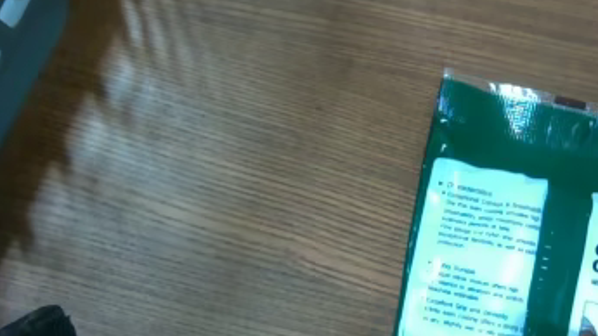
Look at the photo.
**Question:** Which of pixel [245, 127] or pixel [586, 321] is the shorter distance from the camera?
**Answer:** pixel [586, 321]

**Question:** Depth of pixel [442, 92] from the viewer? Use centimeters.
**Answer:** approximately 26.1 centimeters

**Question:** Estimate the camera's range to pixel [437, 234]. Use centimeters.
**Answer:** approximately 23.9 centimeters

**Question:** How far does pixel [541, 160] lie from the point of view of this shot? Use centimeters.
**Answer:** approximately 24.1 centimeters

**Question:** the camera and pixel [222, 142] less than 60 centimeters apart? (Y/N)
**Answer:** Y

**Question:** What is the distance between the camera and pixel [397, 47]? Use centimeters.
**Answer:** approximately 27.0 centimeters

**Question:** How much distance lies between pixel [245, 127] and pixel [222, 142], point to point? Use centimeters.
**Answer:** approximately 1.3 centimeters

